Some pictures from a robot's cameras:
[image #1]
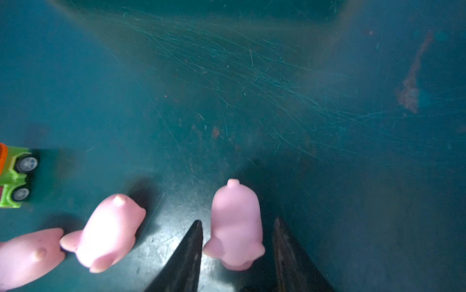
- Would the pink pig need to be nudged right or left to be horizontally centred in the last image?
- right
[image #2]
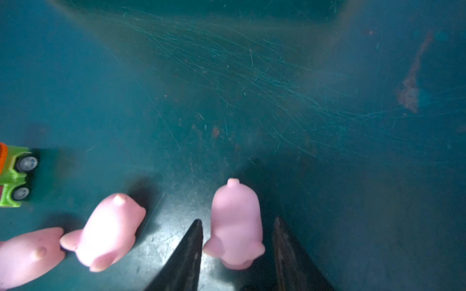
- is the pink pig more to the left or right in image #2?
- left
